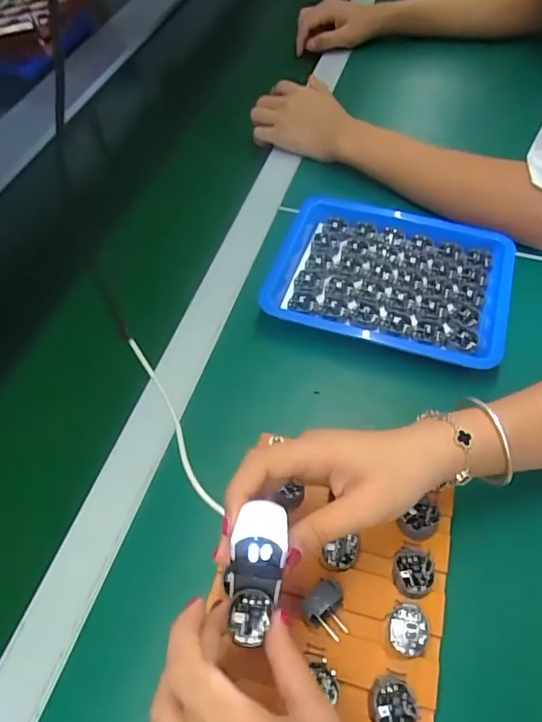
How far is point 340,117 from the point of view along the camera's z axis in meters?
0.608

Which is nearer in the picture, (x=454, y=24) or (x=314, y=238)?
(x=314, y=238)

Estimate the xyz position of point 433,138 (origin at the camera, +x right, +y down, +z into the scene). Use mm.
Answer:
(275, -376, 891)

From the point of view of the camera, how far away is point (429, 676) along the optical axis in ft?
1.053

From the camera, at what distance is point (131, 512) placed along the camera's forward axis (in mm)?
391

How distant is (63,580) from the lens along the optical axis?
0.373 meters

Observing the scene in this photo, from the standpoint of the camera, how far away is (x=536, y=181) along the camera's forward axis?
50.3 cm

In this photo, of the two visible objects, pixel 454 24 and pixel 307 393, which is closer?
pixel 307 393

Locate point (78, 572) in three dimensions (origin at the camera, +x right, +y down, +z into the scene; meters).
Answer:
(-0.137, 0.150, 0.374)

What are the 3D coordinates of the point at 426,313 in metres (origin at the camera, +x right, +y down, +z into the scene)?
(0.144, -0.044, 0.489)

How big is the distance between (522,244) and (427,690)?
0.420 meters

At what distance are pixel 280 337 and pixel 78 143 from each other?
100.7 cm

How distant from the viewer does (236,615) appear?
29.4 cm

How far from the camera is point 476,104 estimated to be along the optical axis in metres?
0.853

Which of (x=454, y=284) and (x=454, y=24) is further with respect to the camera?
(x=454, y=24)

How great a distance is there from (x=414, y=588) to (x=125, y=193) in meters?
1.367

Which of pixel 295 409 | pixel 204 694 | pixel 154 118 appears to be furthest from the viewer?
pixel 154 118

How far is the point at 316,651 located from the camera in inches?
12.95

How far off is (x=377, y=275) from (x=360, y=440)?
253 millimetres

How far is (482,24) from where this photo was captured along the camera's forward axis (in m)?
0.811

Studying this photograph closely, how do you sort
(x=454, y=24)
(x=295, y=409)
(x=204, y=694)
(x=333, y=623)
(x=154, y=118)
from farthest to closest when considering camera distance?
(x=154, y=118)
(x=454, y=24)
(x=295, y=409)
(x=333, y=623)
(x=204, y=694)

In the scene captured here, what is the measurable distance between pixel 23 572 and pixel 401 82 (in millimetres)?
939

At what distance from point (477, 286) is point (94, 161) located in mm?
1108
